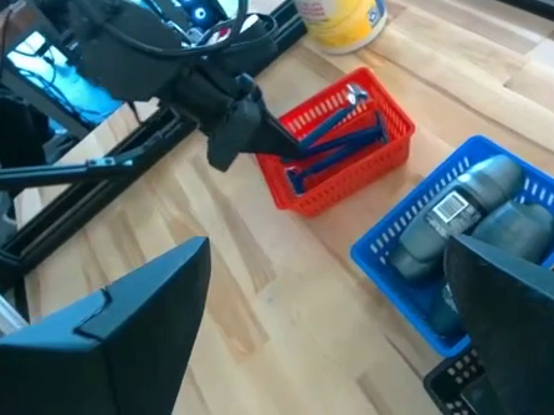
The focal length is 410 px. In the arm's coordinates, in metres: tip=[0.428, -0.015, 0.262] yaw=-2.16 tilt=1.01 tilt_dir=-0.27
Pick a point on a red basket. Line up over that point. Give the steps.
Red basket: pixel (334, 184)
Spot straight below the gripper: (467, 381)
Offset right in the picture ≈ -0.083 m
Offset up in the picture ≈ 0.179 m
Picture right, in the arm's axes = (cos(yaw), sin(yaw)) = (cos(-2.16), sin(-2.16)) = (-0.556, -0.831)
Picture up, in the arm's axes = (-sin(yaw), cos(yaw)) = (0.831, -0.556)
Move = offset right × picture right + offset up × picture up = -0.083 × (-0.556, -0.831) + 0.179 × (0.831, -0.556) = (0.195, -0.031) m
Goal = tip + move = (0.428, -0.015) + (0.195, -0.031) = (0.623, -0.046) m
Length of the move = √(0.195² + (-0.031)²) = 0.197 m
Lined up before moving (within 0.02 m)? 0.197 ≥ 0.02, so no
